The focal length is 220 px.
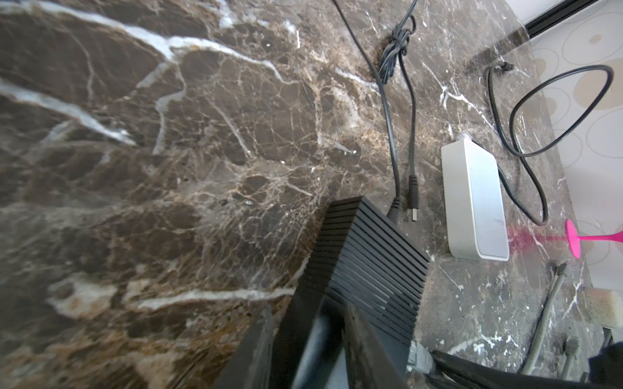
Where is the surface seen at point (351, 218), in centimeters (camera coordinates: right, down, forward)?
(2.2, 1.2, 11.3)

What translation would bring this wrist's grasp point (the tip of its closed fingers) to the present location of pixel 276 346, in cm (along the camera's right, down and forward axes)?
(-1.3, 1.2, 0.3)

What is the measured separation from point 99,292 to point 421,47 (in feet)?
1.024

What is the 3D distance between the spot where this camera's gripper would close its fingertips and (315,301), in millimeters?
8

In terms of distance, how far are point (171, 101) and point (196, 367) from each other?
0.107 m

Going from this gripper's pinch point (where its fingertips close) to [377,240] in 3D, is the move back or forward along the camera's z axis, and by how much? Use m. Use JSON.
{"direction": "forward", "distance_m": 0.022}

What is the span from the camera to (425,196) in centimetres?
19.4

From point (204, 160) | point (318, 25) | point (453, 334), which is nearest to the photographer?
point (204, 160)

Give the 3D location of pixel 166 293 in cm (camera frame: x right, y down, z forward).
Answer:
(-5.7, 3.7, 8.7)

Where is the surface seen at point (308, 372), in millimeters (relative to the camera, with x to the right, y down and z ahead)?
(0, 65, 84)

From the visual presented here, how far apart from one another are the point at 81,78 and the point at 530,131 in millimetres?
614

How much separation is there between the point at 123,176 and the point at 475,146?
0.892 feet

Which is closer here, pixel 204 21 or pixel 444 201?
pixel 204 21

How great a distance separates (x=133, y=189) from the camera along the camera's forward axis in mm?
87

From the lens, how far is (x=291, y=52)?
0.141 m

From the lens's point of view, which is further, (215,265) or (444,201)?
(444,201)

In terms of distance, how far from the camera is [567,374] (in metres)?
0.296

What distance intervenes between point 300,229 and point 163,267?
6.5 cm

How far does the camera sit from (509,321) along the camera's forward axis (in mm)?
240

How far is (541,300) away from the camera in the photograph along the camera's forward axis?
30.2 cm

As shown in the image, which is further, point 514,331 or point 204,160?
point 514,331

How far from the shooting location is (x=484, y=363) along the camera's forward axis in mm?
201

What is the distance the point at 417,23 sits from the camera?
9.54 inches

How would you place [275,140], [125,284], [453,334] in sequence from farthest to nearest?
[453,334], [275,140], [125,284]

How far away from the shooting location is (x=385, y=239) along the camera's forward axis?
120 millimetres

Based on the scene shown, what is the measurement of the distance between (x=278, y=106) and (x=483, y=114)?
31.9cm

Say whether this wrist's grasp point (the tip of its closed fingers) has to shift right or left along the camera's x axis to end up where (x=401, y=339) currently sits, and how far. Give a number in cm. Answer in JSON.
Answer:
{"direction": "right", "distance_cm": 5.0}
